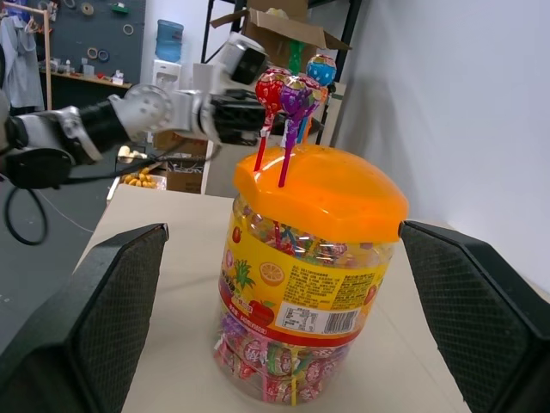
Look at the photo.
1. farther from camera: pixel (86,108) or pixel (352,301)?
pixel (86,108)
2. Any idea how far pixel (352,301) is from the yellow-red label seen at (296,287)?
1.9 inches
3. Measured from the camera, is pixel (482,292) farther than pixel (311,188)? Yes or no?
no
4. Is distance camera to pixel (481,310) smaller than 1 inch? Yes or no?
no
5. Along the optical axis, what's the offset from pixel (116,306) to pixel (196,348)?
10.8 inches
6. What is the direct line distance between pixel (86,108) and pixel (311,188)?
11.7 inches
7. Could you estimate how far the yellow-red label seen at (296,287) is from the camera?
9.5 inches
